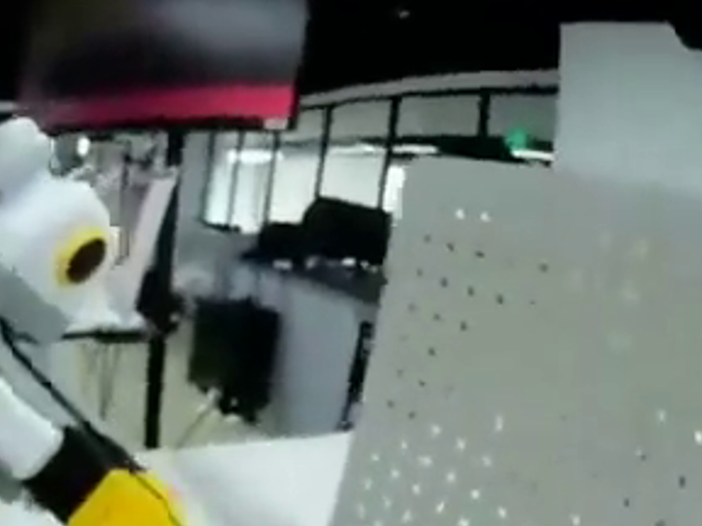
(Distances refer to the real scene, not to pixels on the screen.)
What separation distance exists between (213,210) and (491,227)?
18.218ft

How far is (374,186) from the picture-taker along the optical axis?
5.048 metres

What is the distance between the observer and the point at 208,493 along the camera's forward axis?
20.10 inches

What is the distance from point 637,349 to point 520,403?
90mm

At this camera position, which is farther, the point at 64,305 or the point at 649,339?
the point at 649,339

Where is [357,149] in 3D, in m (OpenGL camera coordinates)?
(0.102, 1.168, -5.262)

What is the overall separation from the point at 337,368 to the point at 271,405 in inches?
20.84

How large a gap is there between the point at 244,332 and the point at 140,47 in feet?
6.699

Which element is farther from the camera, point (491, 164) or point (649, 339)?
point (491, 164)

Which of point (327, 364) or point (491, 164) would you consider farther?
point (327, 364)

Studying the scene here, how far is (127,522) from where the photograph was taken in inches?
5.30

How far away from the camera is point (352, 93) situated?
204.50 inches

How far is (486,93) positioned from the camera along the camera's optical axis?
4.065m

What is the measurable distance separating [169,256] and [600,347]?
81.0 cm

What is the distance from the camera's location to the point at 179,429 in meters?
2.334

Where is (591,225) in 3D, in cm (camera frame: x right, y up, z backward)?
(14.5, 3.1, -29.0)

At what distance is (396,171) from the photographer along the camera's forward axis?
15.927ft

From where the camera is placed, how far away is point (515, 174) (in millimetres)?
336

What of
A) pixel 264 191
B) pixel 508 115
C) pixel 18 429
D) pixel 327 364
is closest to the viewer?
pixel 18 429

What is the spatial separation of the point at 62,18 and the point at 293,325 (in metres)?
1.986

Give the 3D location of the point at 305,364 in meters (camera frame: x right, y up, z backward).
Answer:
(-0.220, -0.496, -2.499)

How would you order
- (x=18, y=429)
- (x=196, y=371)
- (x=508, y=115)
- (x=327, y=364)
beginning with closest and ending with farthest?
(x=18, y=429) < (x=327, y=364) < (x=196, y=371) < (x=508, y=115)

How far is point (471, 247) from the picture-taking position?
36.0 cm
